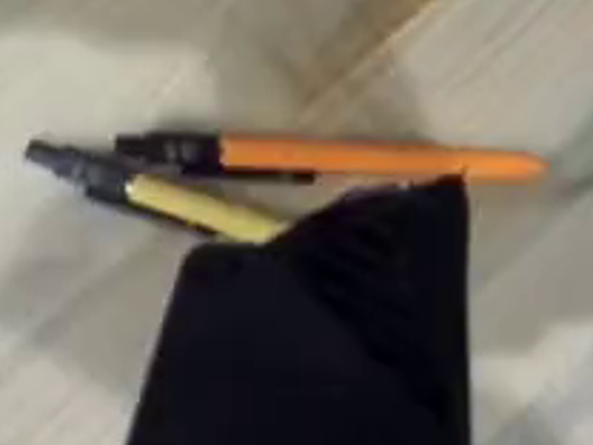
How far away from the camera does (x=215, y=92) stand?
35.2cm

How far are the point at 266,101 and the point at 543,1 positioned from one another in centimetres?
10.4

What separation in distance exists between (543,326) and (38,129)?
186 mm

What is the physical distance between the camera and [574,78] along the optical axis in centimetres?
36.3

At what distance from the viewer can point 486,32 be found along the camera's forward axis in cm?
35.8

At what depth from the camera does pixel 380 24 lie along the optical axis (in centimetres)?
35.4

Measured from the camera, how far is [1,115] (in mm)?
346

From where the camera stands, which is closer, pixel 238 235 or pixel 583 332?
pixel 238 235

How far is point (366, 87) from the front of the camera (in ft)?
1.169

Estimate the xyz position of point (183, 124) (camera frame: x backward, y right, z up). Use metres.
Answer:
(-0.352, -0.036, 0.033)

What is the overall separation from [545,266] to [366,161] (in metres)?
0.079

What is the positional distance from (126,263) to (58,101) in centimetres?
5.7

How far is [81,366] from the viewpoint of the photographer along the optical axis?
36.0 centimetres

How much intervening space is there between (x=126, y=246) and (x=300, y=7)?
9.7cm

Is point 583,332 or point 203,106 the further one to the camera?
point 583,332

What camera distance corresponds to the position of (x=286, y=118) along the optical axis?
0.355 metres

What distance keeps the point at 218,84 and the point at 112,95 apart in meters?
0.033

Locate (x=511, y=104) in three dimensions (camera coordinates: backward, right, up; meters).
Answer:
(-0.362, 0.077, 0.042)

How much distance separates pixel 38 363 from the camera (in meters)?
0.359

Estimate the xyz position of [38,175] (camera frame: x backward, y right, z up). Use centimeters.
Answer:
(-35.0, -8.0, 1.6)
